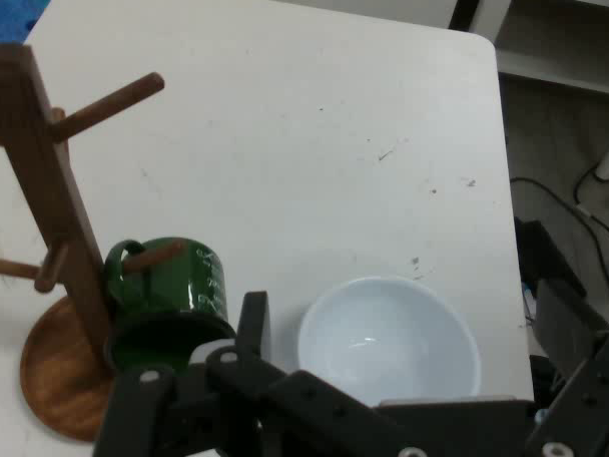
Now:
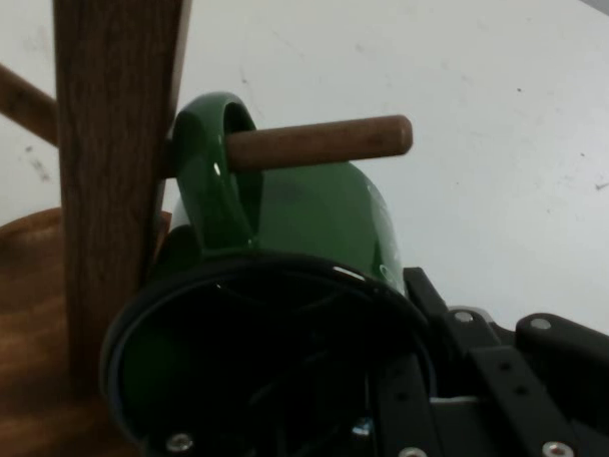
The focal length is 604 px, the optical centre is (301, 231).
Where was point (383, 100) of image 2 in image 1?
[231, 154]
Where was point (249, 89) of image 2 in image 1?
[147, 180]
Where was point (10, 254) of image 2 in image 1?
[51, 324]
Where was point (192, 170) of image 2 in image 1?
[111, 277]
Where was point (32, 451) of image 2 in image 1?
[95, 404]
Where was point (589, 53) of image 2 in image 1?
[370, 57]
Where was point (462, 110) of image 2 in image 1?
[284, 140]
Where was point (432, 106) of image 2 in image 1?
[264, 145]
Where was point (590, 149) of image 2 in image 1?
[373, 133]
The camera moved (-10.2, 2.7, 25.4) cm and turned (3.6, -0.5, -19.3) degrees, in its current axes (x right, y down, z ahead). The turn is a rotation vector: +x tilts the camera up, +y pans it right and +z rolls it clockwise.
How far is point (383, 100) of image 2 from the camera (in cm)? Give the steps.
In image 1: (231, 154)
Lens distortion: small
Corrected for the turn = (231, 154) rotated by (-3.6, 0.5, 19.3) degrees = (260, 174)
Shift in x = 260 - 383 = -123 px
Pixels from centre = 260 - 301 = -41 px
Depth = (focal length * move right - pixels from centre * move ahead) / shift = (604 * (-10.2) - (-41) * 25.4) / (-123) = (-6160.8 - (-1041.4)) / (-123) = -5119.4 / (-123) = 41.6 cm
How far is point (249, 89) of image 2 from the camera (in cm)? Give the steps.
In image 1: (147, 180)
Lens distortion: small
Corrected for the turn = (147, 180) rotated by (-3.6, 0.5, 19.3) degrees = (172, 171)
Shift in y = 171 - 89 = 82 px
Pixels from centre = 171 - 231 = -60 px
Depth = (focal length * move down - pixels from centre * move ahead) / shift = (604 * 2.7 - (-60) * 25.4) / 82 = (1630.8 - (-1524)) / 82 = 3154.8 / 82 = 38.5 cm
